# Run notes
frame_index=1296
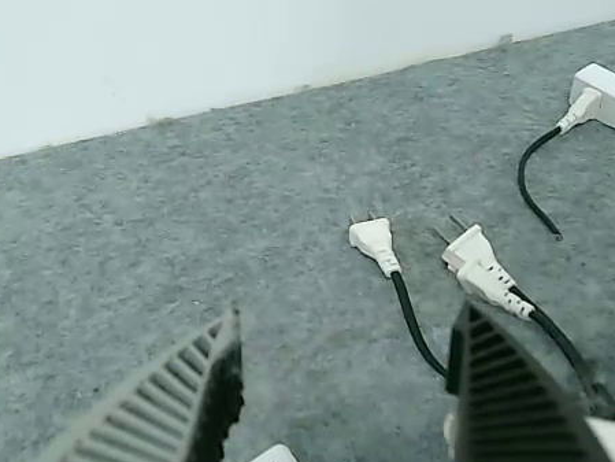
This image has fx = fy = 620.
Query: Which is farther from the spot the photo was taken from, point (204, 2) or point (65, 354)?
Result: Point (204, 2), it's more distant.
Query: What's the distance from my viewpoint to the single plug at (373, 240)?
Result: It's about 32.7 cm away.
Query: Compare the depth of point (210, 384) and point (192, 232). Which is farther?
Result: Point (192, 232) sits farther back.
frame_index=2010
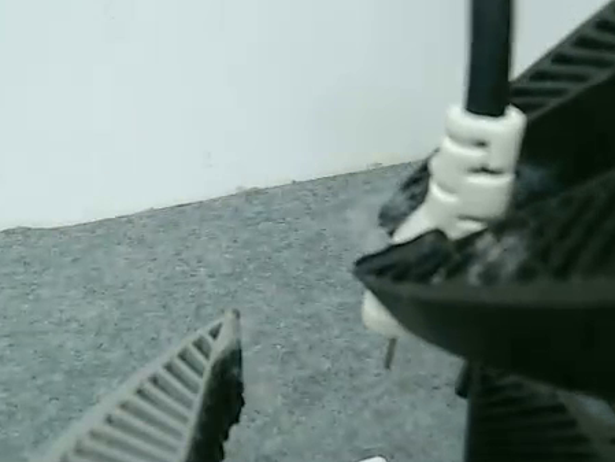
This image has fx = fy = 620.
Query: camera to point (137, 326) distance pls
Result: It's roughly 38.7 cm from the lens.
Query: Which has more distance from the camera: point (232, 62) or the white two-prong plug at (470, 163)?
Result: point (232, 62)
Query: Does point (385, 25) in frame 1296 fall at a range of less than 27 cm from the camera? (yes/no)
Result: No.
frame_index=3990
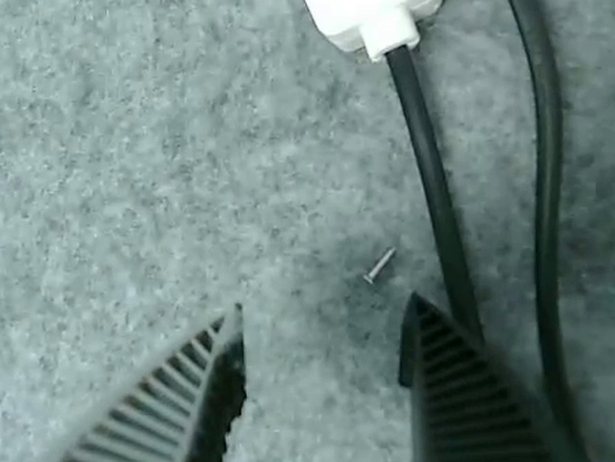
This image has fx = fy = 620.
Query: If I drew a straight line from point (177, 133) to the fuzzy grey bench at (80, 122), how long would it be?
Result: Straight line: 3.1 cm.
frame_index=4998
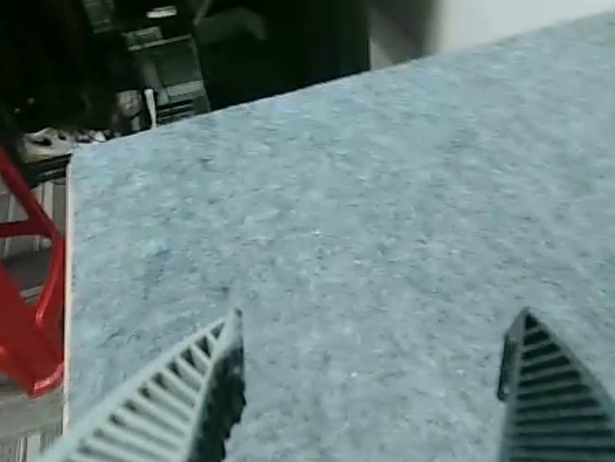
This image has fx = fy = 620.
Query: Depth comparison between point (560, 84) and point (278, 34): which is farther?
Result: Point (278, 34) is further away.
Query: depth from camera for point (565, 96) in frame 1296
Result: 42.6 cm, roughly.
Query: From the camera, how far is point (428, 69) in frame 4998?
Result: Estimated at 39.7 cm.
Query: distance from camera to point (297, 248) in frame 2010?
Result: Roughly 44.2 cm.
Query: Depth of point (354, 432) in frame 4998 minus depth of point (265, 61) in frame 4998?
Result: -98.6 cm, approximately.
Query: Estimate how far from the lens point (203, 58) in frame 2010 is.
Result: Depth: 44.4 cm.
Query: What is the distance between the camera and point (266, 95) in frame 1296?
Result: 45.6 cm from the camera.
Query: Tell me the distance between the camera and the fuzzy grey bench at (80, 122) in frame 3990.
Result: Somewhere near 17.3 cm.
